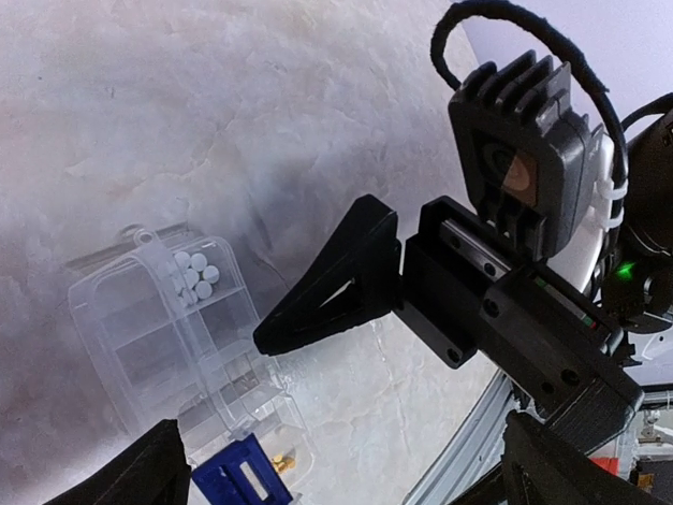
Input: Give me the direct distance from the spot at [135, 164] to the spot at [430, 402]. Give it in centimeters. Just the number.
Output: 25.9
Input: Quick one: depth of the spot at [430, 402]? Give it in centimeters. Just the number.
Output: 27.6
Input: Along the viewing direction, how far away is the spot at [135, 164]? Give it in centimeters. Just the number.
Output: 15.0
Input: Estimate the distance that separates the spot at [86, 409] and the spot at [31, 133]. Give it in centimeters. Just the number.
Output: 11.4
